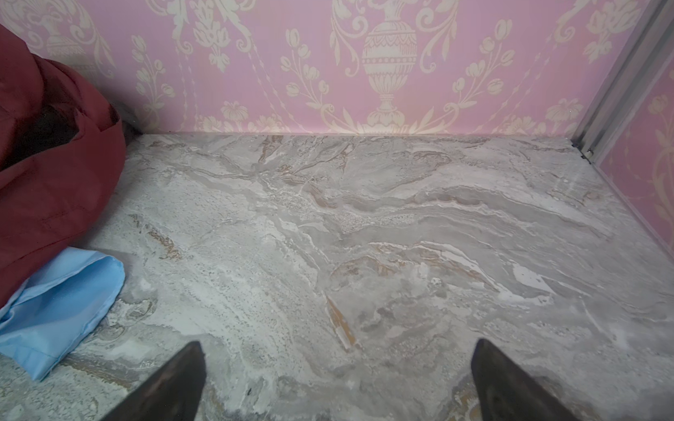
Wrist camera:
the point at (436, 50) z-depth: 393 millimeters
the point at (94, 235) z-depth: 344 millimeters
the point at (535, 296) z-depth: 258 millimeters
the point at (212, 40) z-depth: 421 millimeters
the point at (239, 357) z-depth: 237 millimeters
